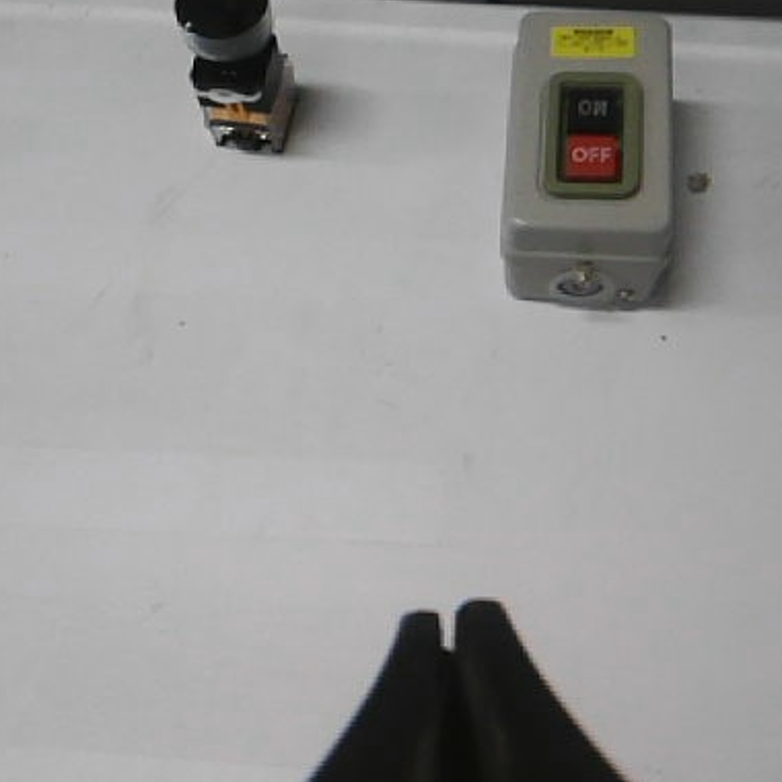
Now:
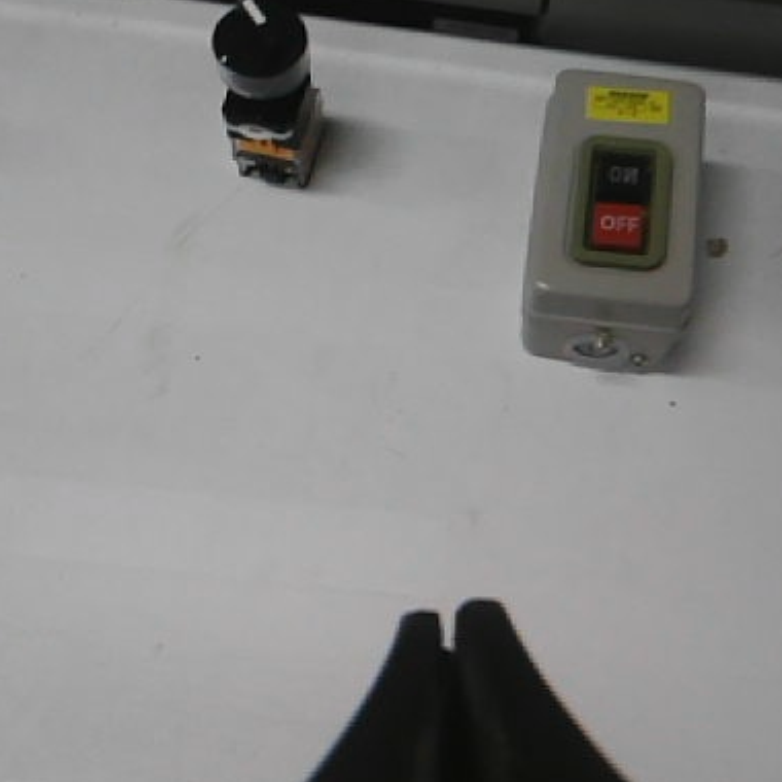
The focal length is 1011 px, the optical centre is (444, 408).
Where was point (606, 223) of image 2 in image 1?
[578, 155]
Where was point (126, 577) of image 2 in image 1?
[121, 541]
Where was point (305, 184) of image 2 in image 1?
[280, 150]
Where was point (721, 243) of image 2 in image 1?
[703, 179]
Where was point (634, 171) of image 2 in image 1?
[604, 104]
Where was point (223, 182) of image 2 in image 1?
[199, 153]
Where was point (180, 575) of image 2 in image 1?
[174, 535]
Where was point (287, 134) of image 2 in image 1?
[256, 96]
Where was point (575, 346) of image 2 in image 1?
[559, 285]
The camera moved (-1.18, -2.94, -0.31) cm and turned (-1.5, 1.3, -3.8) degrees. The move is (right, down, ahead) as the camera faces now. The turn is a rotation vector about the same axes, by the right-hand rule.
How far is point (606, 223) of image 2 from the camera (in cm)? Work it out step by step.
In image 1: (578, 155)
Lens distortion: small
With the camera's turn undone = (578, 155) rotated by (1.5, -1.3, 3.8) degrees = (573, 136)
Disparity in y = 136 − 223 = -87 px
Pixels from centre = 136 − 408 = -272 px
Depth = (focal length × move down − pixels from centre × move ahead) / disparity = (1011 × (-2.94) − (-272) × (-0.31)) / (-87) = (-2972.34 − 84.32) / (-87) = -3056.66 / (-87) = 35.1 cm
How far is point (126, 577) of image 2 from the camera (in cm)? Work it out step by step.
In image 1: (121, 541)
Lens distortion: small
With the camera's turn undone = (121, 541) rotated by (1.5, -1.3, 3.8) degrees = (89, 493)
Disparity in y = 493 − 577 = -84 px
Pixels from centre = 493 − 408 = 85 px
Depth = (focal length × move down − pixels from centre × move ahead) / disparity = (1011 × (-2.94) − 85 × (-0.31)) / (-84) = (-2972.34 − (-26.35)) / (-84) = -2945.99 / (-84) = 35.1 cm
